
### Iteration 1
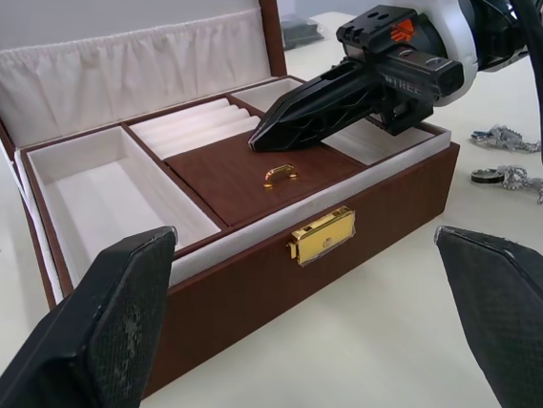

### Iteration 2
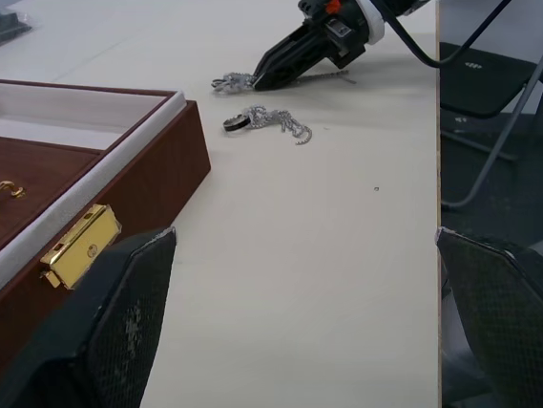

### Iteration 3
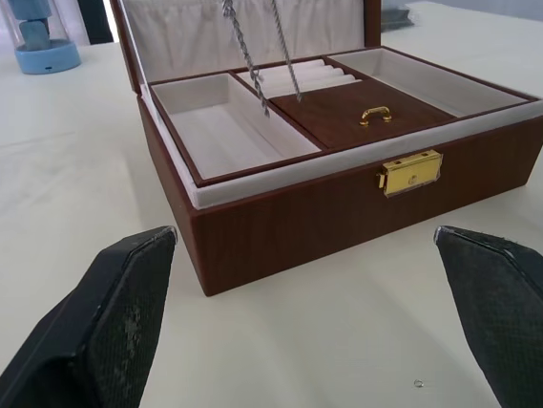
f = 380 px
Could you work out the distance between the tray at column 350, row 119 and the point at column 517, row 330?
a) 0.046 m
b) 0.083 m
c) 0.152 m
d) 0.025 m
c
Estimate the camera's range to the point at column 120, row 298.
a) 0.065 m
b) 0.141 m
a
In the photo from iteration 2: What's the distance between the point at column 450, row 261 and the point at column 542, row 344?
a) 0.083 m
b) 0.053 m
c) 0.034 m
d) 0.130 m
c
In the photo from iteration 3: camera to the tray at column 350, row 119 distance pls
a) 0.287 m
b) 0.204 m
b
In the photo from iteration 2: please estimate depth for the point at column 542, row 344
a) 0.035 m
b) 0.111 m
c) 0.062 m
c
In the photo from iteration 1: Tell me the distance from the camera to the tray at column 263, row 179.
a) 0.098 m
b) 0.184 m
b
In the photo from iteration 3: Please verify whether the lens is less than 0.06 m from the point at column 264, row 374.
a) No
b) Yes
a
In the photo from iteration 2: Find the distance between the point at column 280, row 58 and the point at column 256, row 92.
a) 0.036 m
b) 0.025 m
a
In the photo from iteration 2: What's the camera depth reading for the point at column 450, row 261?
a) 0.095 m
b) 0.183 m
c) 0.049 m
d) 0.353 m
a
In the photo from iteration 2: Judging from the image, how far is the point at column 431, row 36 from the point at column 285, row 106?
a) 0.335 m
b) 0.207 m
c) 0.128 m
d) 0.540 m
b
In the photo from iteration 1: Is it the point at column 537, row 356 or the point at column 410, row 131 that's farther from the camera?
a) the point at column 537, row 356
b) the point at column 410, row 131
b
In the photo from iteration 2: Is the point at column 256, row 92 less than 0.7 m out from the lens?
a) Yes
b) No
a
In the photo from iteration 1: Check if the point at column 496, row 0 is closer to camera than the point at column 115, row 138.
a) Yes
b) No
a
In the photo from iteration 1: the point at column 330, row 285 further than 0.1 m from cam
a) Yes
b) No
a
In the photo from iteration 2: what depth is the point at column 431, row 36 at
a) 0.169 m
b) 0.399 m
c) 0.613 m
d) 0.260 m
b
